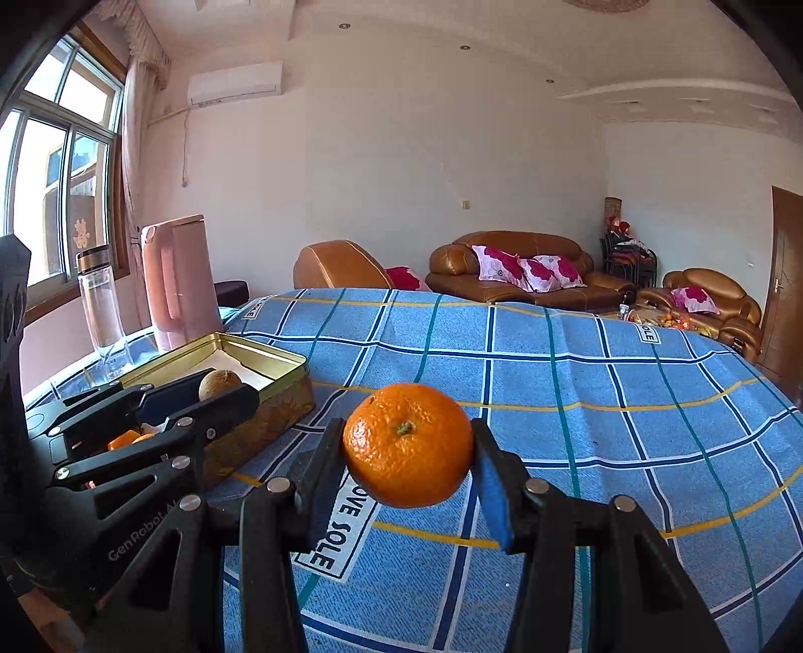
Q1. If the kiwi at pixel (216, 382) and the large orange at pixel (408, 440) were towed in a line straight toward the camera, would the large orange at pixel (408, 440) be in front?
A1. yes

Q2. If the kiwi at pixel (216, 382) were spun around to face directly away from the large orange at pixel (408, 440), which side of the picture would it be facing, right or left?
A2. left

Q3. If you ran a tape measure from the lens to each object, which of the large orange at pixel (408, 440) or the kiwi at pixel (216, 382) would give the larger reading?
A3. the kiwi

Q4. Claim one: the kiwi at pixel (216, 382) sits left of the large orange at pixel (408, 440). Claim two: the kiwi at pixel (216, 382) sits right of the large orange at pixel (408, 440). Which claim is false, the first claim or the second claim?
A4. the second claim

